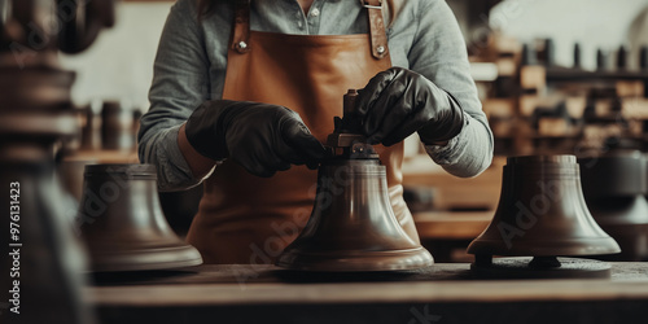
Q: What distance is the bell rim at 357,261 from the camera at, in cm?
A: 140.6 centimetres from the camera.
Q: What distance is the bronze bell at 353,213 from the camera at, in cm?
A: 147.0 centimetres from the camera.
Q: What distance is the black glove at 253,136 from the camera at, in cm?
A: 154.2 centimetres from the camera.
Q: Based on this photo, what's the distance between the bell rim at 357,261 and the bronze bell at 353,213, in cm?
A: I get 8.8 centimetres.
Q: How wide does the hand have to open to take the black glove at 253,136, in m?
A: Looks like 0.097 metres.
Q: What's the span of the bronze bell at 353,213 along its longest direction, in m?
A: I'd guess 0.241 metres.
